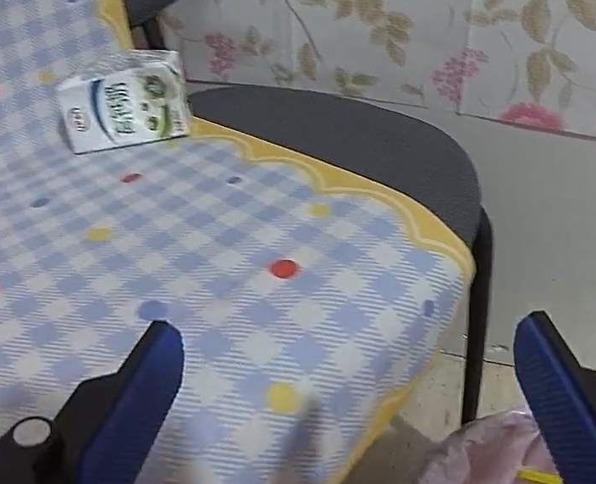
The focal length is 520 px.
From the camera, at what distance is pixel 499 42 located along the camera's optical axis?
0.51m

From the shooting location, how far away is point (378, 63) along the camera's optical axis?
58.2 centimetres

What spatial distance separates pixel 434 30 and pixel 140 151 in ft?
1.13

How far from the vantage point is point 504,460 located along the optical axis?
0.42 m

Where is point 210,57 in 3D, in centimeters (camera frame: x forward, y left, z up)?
(66.8, 12.2, 24.5)

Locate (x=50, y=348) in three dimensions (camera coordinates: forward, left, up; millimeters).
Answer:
(229, 120, -53)

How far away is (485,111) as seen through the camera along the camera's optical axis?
1.846 ft

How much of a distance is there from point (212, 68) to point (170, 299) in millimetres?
494

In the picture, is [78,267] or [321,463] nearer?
[321,463]

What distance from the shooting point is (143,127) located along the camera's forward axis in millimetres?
425

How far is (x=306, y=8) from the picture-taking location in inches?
22.70

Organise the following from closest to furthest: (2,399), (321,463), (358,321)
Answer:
(2,399) → (321,463) → (358,321)

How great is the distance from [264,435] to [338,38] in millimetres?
494

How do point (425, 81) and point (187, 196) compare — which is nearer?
point (187, 196)

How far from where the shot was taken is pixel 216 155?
0.40 m

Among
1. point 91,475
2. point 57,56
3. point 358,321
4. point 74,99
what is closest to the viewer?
point 91,475

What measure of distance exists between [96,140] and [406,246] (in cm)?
28.5

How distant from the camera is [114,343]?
0.23 meters

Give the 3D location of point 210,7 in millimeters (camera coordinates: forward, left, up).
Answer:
(624, 119, 301)

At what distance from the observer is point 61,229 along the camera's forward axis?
32.1 centimetres

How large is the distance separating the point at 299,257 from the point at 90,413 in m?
0.21

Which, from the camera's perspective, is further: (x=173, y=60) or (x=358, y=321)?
(x=173, y=60)

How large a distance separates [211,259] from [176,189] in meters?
0.09
